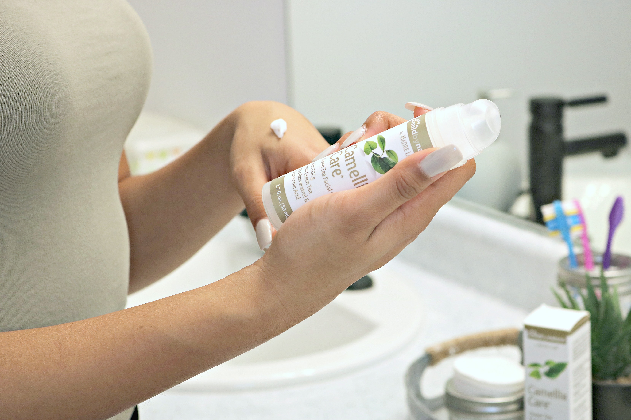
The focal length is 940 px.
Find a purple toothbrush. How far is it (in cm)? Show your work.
Location: (612, 229)
Edge pixels: (604, 269), (619, 196)
Apparent size = √((619 − 604)² + (269 − 196)²) = 75 px
Physical size ≈ 6.7 cm
Distance from the camera = focal length × physical size ÷ apparent size = 940 × 6.7 ÷ 75 = 84.0 cm
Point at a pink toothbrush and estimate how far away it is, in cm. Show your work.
Location: (585, 240)
Edge pixels: (578, 200), (590, 271)
Apparent size = √((590 − 578)² + (271 − 200)²) = 72 px
Physical size ≈ 6.7 cm
Distance from the camera = focal length × physical size ÷ apparent size = 940 × 6.7 ÷ 72 = 87.5 cm
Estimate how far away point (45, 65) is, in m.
0.57
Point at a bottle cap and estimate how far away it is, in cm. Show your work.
Location: (465, 126)
Edge pixels: (427, 129), (501, 123)
Apparent size = √((501 − 427)² + (129 − 123)²) = 74 px
Physical size ≈ 4.3 cm
Distance from the camera = focal length × physical size ÷ apparent size = 940 × 4.3 ÷ 74 = 54.6 cm
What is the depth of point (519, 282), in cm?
104.2
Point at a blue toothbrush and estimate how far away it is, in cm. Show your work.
Location: (565, 232)
Edge pixels: (556, 199), (575, 268)
Apparent size = √((575 − 556)² + (268 − 199)²) = 72 px
Physical size ≈ 6.8 cm
Distance from the camera = focal length × physical size ÷ apparent size = 940 × 6.8 ÷ 72 = 88.8 cm
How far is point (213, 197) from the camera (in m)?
0.68
